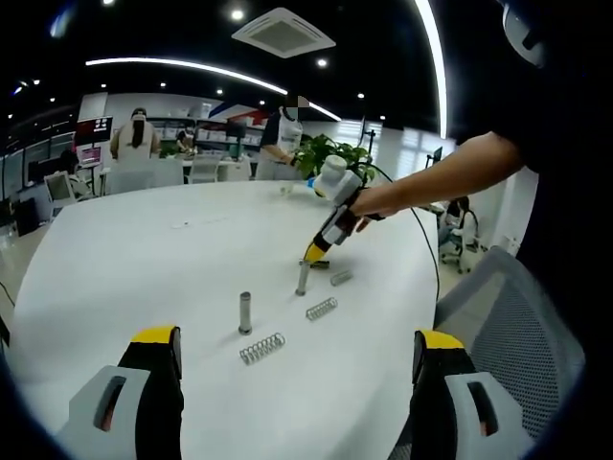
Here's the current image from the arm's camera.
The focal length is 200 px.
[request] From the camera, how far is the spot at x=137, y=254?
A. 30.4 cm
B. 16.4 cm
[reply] A. 30.4 cm
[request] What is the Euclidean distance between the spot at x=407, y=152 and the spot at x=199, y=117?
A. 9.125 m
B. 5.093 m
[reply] B. 5.093 m
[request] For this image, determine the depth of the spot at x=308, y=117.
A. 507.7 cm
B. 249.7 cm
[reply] A. 507.7 cm
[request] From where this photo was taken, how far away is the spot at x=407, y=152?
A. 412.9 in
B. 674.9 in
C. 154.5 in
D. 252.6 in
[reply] C. 154.5 in
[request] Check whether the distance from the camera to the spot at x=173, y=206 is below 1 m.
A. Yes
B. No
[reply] A. Yes
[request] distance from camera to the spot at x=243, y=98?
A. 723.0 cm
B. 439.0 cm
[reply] B. 439.0 cm
